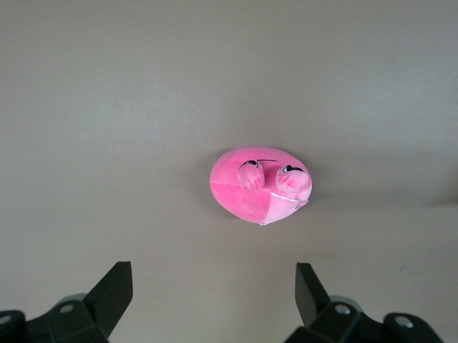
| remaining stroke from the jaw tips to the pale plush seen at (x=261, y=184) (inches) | 10 |
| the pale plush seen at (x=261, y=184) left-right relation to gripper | right |
